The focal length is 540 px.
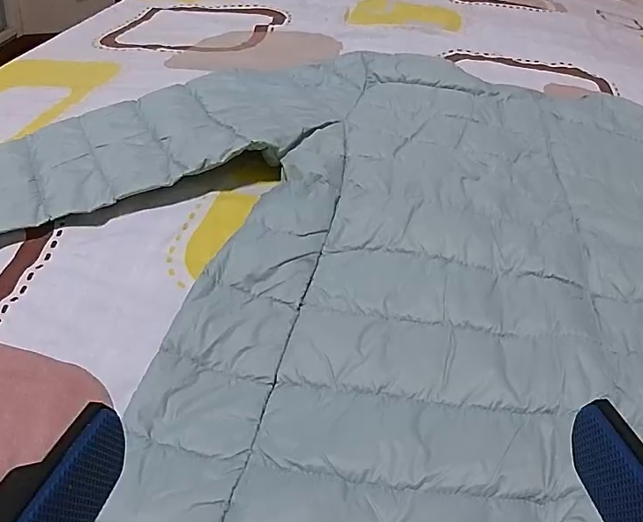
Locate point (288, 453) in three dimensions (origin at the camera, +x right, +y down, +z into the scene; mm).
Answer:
(-15, 85, 230)

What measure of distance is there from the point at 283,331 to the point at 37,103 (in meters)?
0.420

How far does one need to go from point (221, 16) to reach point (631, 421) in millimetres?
762

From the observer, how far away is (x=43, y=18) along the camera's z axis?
214.9 centimetres

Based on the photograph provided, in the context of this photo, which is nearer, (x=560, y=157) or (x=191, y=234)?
(x=191, y=234)

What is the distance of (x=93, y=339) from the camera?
0.291 metres

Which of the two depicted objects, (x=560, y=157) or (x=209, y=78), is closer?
(x=560, y=157)

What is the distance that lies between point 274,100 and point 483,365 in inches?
12.14

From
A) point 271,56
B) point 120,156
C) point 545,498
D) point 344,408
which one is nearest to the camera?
point 545,498

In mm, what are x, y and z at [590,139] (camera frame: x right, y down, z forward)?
(261, -119, 475)

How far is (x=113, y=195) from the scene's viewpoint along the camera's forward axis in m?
0.368

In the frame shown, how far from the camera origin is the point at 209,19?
2.436 ft

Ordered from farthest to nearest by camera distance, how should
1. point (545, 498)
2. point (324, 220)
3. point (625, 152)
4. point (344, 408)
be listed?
1. point (625, 152)
2. point (324, 220)
3. point (344, 408)
4. point (545, 498)

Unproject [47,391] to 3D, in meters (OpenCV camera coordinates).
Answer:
(-0.149, 0.070, 0.261)

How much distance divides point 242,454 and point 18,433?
12.1 centimetres

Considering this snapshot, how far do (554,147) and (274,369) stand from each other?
0.339m

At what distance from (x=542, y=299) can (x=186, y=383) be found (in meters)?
0.205

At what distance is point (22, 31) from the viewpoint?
2.199 metres

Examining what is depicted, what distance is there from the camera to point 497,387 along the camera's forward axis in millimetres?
254

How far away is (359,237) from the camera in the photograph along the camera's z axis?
336 mm

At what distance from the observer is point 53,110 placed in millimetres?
501

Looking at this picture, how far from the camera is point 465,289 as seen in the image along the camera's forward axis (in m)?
0.306

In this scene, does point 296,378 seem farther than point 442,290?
No
